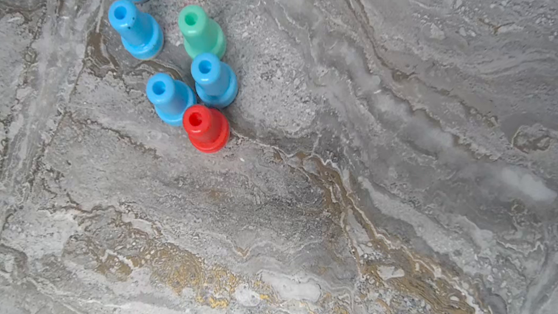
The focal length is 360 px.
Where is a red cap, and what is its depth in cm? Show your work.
Location: (204, 123)
Opposite edges: (195, 105), (218, 150)
Size in the image = sqrt((218 - 195)^2 + (150 - 105)^2) = 51 px
True size ≈ 3.1 cm
Depth = focal length * true size / size in the image = 360 * 3.1 / 51 = 21.9 cm
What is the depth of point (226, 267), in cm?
23.5
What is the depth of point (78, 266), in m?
0.244
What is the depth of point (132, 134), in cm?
24.4
